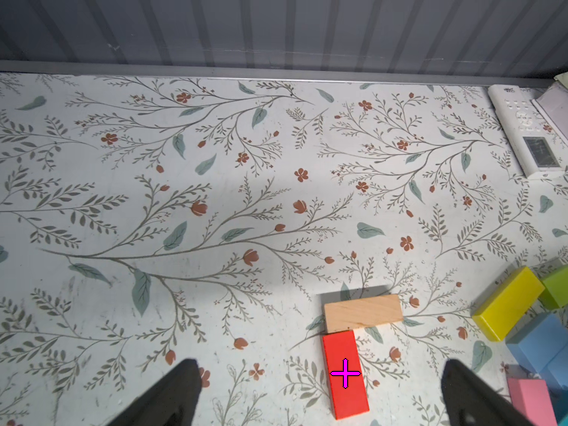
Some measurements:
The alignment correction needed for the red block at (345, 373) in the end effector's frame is 0.022 m right and 0.114 m down.
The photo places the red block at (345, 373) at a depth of 0.216 m.
